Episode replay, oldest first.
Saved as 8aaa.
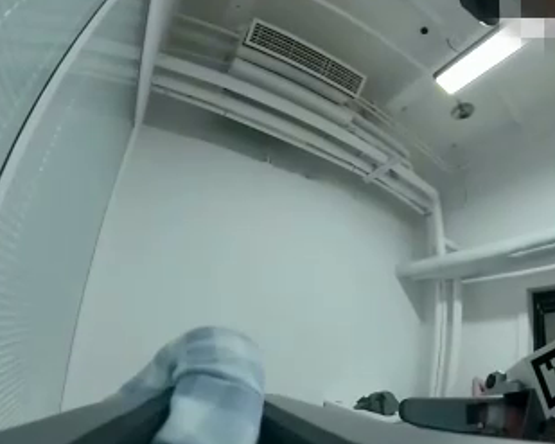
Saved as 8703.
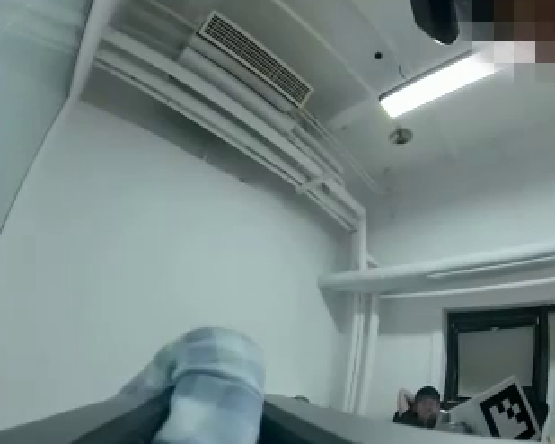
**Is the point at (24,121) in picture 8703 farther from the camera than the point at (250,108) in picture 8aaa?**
Nope.

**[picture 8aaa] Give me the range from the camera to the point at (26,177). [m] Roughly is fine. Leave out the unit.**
0.4

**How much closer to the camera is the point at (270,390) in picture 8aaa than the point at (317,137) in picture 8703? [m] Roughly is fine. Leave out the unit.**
1.0

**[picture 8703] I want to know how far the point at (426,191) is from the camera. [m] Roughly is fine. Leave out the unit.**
3.0

